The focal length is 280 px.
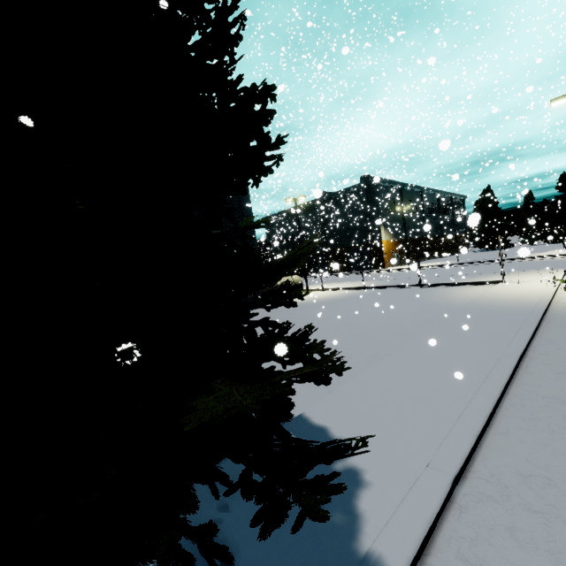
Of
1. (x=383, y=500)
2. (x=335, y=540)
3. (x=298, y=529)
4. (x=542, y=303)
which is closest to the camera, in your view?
(x=298, y=529)

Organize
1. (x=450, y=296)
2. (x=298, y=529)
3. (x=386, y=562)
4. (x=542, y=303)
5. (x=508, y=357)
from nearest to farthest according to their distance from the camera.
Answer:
(x=298, y=529), (x=386, y=562), (x=508, y=357), (x=542, y=303), (x=450, y=296)

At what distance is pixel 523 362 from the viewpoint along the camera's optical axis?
7059 mm

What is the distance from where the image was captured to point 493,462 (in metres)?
4.05

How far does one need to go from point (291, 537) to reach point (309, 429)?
81.7 inches

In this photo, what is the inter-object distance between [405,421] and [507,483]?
5.11ft

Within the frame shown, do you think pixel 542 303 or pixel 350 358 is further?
pixel 542 303

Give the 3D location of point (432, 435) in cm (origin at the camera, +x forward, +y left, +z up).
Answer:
(457, -241, -247)

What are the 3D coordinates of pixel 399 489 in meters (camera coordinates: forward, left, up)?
(3.62, -1.49, -2.65)

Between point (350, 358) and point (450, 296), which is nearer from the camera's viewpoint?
point (350, 358)

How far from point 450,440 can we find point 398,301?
14.3 m

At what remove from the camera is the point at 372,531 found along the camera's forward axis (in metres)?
3.12

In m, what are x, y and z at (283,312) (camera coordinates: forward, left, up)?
(19.62, -0.03, -2.05)

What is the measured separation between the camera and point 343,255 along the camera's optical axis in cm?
5622

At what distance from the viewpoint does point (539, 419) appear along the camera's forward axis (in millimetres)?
4836

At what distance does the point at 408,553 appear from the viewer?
112 inches

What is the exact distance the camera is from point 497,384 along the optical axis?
582 cm

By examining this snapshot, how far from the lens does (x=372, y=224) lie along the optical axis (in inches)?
1997

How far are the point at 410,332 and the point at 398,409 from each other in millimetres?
6002

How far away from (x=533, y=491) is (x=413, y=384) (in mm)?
2913

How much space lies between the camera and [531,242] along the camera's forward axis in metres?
58.6

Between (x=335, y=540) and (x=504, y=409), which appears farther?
(x=504, y=409)

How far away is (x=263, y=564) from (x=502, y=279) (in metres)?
21.2
